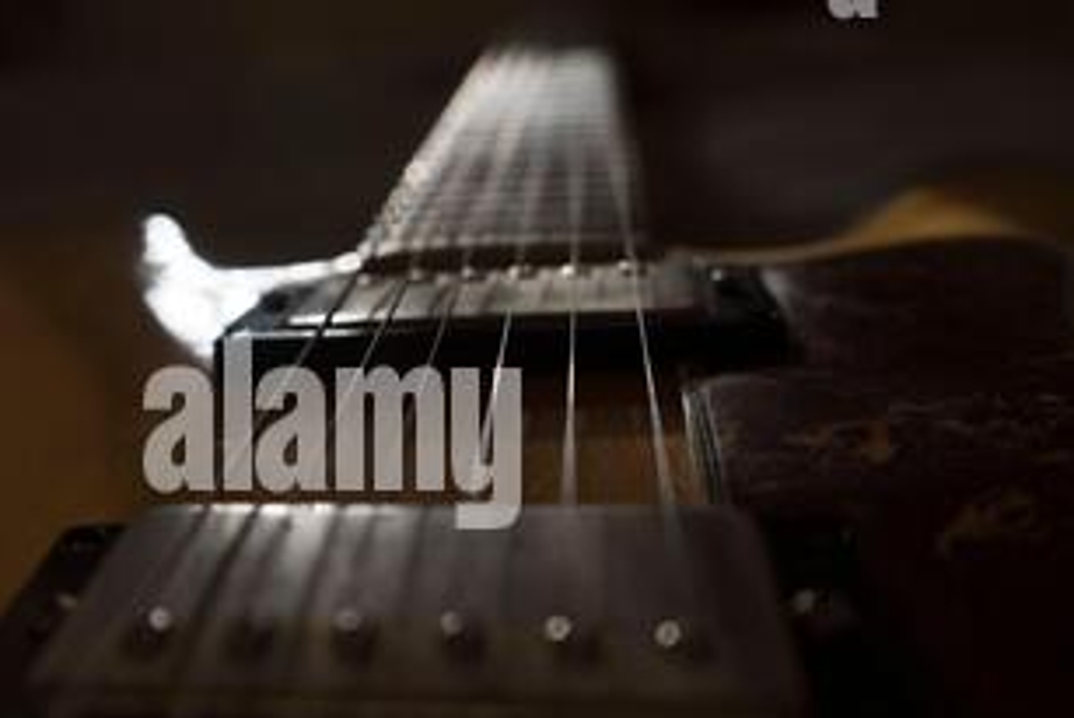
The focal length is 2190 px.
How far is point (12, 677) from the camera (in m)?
0.21
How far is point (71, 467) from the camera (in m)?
0.25
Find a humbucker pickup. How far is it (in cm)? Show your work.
Position in the image: (432, 625)
Edges: (61, 625), (781, 625)
Span in the image = 781 - 61 = 720 px
Real span: about 6.7 cm
Distance from the camera = focal length * real span / span in the image = 2190 * 6.7 / 720 = 20.4 cm
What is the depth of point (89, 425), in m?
0.26
